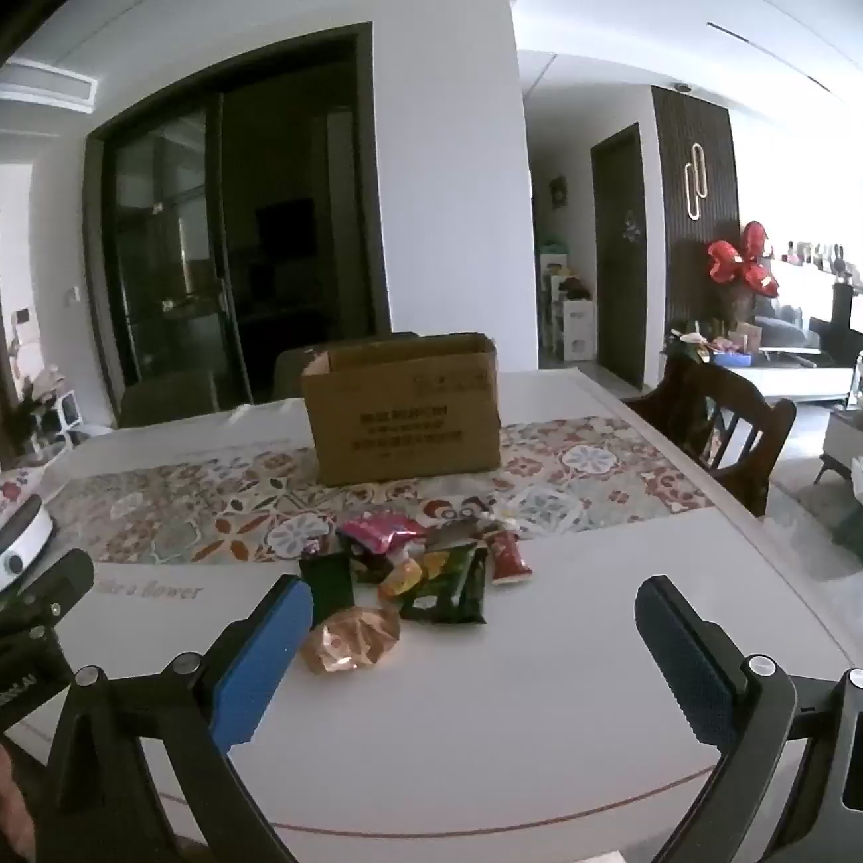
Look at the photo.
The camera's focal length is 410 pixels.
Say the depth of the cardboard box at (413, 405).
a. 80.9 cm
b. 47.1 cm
b.
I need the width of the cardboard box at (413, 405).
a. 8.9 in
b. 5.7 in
a.
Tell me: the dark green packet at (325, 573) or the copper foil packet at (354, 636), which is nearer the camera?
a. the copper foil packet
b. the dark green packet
a.
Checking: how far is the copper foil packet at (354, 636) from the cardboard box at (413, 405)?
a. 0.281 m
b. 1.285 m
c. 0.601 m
a.
